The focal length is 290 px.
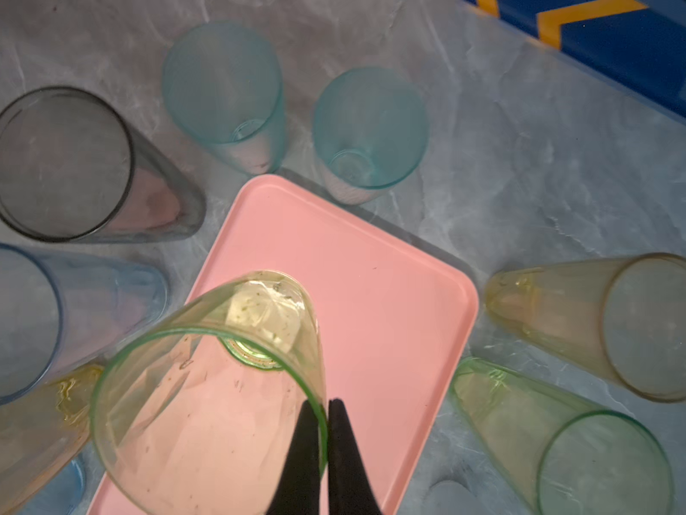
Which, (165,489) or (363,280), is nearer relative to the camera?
(165,489)

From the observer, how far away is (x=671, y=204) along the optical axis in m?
0.343

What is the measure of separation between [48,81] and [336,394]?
1.392 ft

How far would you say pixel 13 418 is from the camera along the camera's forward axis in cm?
18.2

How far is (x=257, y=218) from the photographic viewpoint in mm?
294

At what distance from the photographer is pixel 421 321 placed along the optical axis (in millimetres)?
308

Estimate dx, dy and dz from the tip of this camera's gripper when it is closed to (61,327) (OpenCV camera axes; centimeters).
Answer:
(-14.9, -1.3, 5.4)

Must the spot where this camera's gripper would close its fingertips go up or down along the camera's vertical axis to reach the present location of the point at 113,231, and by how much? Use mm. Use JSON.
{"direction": "up", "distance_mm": 63}

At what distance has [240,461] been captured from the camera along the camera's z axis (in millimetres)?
112

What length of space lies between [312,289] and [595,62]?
0.416m

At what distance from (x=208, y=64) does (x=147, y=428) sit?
197mm

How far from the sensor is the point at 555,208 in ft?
1.083

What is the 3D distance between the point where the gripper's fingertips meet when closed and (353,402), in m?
0.223

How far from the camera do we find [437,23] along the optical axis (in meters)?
0.323

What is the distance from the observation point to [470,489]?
31.2cm

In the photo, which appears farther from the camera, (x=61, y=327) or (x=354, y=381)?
(x=354, y=381)

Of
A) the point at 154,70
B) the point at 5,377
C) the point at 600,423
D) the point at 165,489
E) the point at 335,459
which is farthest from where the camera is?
the point at 154,70

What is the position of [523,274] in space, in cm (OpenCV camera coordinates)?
(16.0, 1.4, 26.5)

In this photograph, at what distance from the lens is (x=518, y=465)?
196 millimetres

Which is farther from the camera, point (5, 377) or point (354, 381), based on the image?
point (354, 381)

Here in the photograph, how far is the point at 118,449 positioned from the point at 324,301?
0.214 meters

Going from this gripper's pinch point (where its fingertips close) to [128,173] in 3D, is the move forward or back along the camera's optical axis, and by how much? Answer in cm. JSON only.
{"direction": "forward", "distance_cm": 6.2}

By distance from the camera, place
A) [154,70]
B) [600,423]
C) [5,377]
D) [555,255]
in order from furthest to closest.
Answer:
[555,255]
[154,70]
[600,423]
[5,377]

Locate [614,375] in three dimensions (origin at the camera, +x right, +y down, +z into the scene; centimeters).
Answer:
(16.0, 6.5, 18.0)

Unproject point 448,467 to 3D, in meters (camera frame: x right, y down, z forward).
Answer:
(0.109, 0.204, 0.311)

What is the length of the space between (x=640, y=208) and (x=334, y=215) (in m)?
0.346

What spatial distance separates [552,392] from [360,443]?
7.11 inches
